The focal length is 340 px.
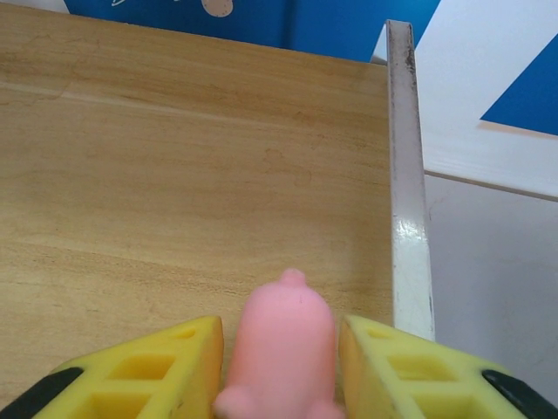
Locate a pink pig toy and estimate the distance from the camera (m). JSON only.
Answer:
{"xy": [287, 345], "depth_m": 0.087}

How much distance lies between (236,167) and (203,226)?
0.029 meters

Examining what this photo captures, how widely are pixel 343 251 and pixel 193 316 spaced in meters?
0.059

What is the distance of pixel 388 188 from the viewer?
145mm

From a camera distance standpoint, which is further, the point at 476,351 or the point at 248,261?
the point at 476,351

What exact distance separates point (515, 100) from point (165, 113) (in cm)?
44.4

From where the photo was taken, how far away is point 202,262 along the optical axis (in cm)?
12.3

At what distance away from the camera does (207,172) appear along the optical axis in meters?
0.140

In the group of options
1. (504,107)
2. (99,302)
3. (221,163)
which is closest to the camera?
(99,302)

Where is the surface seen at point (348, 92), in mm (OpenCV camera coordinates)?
(35, -57, 168)

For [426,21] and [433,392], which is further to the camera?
[426,21]

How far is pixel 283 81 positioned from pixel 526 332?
50.1 cm

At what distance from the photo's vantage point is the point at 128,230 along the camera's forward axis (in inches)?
4.97

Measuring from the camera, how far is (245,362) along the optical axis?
0.285 ft

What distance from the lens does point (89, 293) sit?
0.115 m

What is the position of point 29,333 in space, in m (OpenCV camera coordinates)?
(-0.079, 0.039, 0.108)

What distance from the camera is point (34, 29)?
167mm

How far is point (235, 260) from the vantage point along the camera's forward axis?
4.92 inches
